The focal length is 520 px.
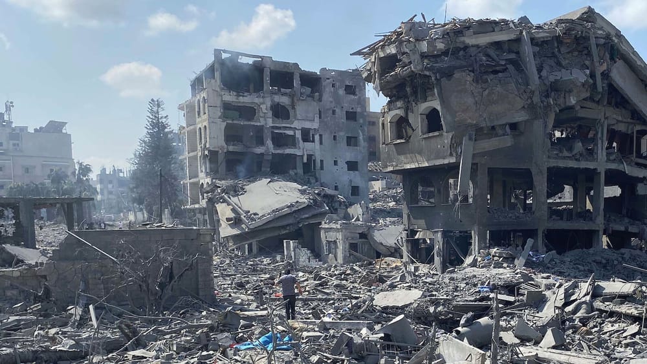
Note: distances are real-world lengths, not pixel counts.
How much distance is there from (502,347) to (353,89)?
38293 mm

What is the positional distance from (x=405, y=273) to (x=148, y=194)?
39594 millimetres

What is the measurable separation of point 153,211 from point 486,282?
41341 mm

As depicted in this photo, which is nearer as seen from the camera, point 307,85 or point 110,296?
point 110,296

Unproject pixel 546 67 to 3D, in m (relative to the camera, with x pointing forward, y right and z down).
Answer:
(21.94, 9.46, -4.86)

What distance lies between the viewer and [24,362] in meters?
9.98

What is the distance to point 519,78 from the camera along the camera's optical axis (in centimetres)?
2161

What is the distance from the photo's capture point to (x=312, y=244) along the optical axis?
105ft

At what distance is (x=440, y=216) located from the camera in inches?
966

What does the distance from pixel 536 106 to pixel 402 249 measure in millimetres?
9385

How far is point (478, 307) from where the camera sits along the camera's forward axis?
544 inches

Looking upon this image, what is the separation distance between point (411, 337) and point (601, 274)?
12017 millimetres

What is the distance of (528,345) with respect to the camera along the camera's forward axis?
11.4 m

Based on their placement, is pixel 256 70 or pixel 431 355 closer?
pixel 431 355

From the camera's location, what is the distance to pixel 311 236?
32.2 m

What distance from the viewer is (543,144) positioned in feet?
72.7

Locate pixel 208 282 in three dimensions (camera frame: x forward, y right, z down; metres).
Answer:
(15.20, -3.40, 2.95)

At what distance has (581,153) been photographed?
77.2 feet

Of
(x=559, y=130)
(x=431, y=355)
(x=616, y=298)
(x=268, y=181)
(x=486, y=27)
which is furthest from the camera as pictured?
(x=268, y=181)

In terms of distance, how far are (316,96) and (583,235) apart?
1000 inches

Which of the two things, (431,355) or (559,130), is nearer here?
(431,355)

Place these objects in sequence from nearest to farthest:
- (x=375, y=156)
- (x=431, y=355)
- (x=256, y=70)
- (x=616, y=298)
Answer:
(x=431, y=355) < (x=616, y=298) < (x=256, y=70) < (x=375, y=156)

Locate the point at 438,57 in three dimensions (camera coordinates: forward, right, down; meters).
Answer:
(22.00, 4.92, -5.31)
